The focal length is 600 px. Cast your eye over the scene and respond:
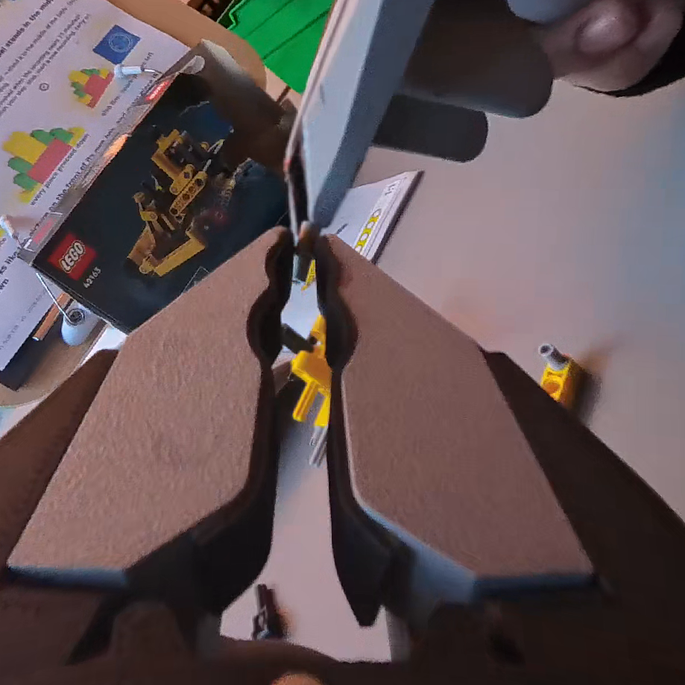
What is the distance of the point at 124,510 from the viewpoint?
7.1 centimetres

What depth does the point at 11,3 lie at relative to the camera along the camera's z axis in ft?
1.40

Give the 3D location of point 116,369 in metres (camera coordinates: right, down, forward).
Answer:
(-0.035, 0.004, 0.090)

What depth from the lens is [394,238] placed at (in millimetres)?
310

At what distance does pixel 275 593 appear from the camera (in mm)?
229

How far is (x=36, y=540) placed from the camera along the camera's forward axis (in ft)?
0.22

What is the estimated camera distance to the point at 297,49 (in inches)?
20.65

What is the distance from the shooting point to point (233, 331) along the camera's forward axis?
98 mm

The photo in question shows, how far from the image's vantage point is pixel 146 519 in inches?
2.77

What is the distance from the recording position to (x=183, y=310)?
0.336 ft
